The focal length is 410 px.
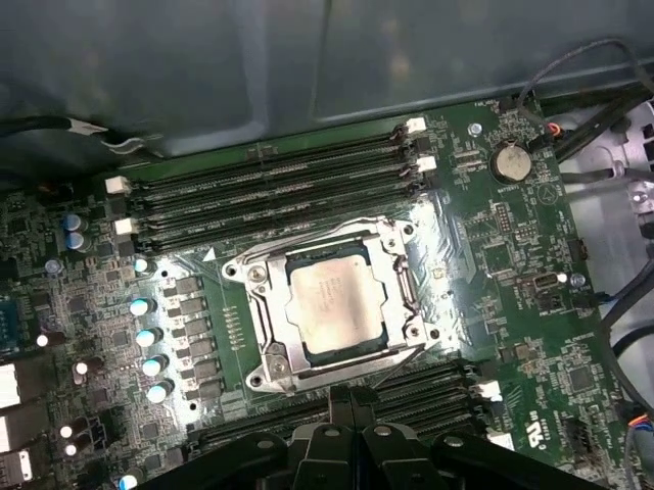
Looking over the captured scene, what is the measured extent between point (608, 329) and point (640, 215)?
8.8 cm

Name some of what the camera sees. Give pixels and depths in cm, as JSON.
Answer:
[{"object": "cover", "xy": [400, 275], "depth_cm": 20.7}, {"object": "cpu", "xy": [333, 299], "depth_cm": 19.9}]

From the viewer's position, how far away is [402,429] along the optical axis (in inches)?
4.60

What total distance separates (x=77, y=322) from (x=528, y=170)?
0.24 m

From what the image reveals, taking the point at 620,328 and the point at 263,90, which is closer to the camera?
the point at 263,90

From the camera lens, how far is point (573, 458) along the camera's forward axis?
8.37 inches

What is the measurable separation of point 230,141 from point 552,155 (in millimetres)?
179

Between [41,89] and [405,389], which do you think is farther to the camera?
[405,389]

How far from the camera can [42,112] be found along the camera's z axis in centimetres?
14.7

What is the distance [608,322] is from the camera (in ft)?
0.67

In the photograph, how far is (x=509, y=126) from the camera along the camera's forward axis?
0.749 feet

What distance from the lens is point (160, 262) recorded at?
20.0cm

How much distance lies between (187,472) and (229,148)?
6.24 inches

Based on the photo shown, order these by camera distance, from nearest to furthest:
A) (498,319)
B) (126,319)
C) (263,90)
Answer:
(263,90)
(126,319)
(498,319)

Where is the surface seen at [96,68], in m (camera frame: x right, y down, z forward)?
(-0.075, -0.060, 0.133)

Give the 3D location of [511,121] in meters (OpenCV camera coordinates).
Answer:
(0.106, -0.073, 0.229)

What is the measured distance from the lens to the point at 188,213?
0.663 feet

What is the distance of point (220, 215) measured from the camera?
0.670ft
